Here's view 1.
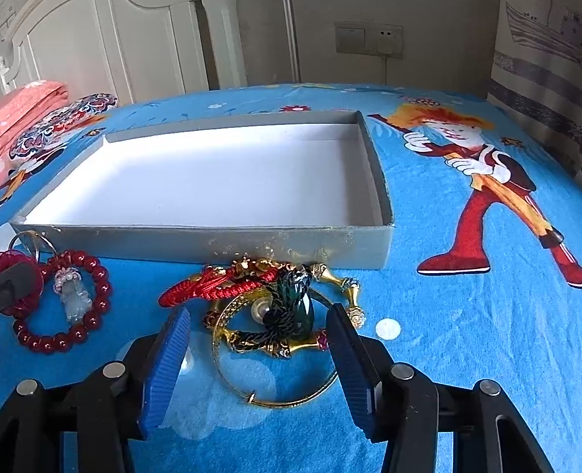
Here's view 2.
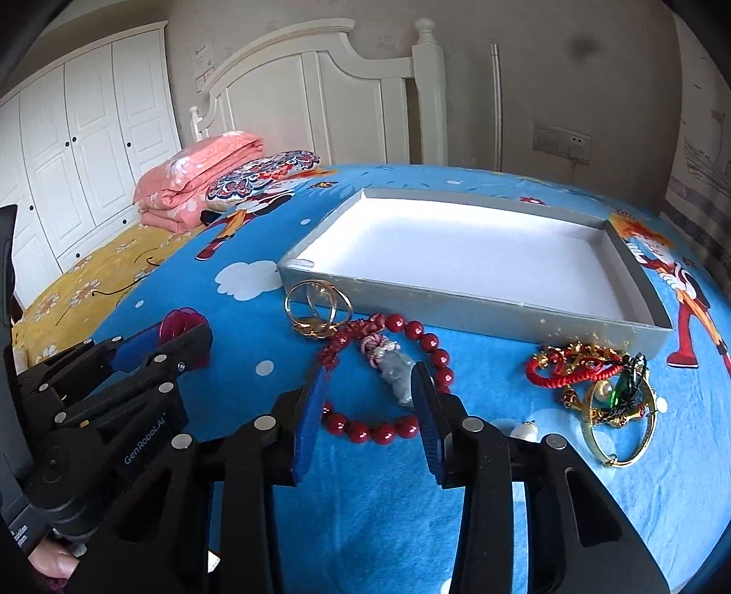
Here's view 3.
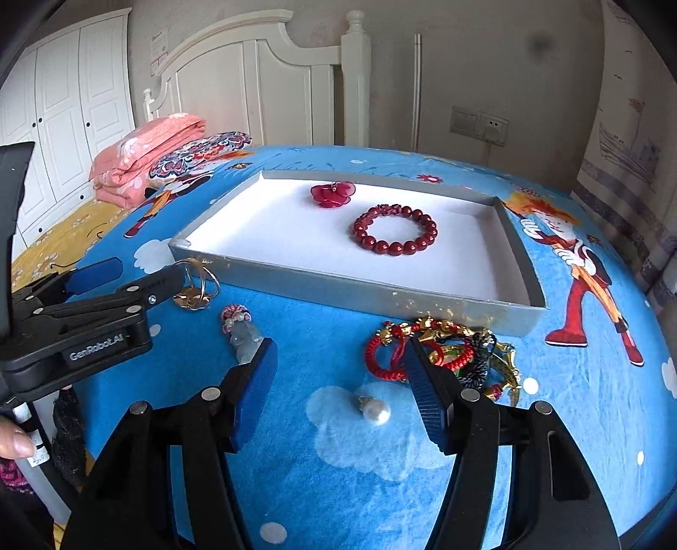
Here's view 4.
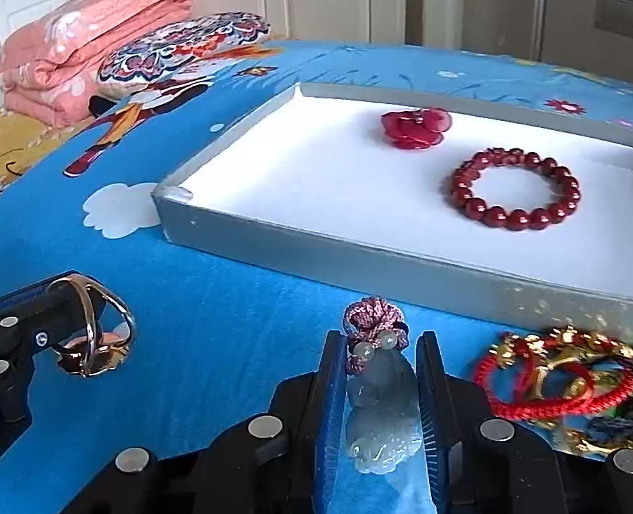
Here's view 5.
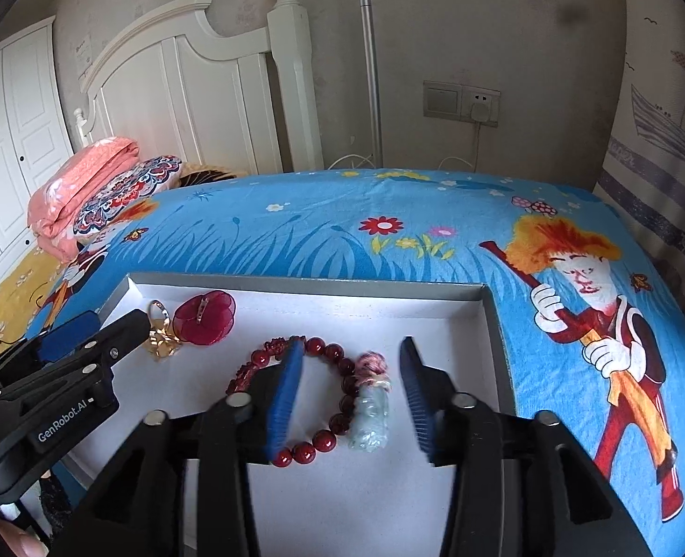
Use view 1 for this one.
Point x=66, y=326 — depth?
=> about 14.4 cm
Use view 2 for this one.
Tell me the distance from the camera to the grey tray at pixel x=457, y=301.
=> about 15.4 cm
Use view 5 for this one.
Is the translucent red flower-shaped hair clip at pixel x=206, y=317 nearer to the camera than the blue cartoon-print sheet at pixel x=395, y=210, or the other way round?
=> the translucent red flower-shaped hair clip
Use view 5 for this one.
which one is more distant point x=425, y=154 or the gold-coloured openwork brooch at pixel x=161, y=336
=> point x=425, y=154
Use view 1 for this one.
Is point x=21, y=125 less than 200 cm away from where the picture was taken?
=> yes
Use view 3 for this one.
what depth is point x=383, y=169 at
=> about 38.0 cm
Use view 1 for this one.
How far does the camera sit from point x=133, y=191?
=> about 24.8 cm
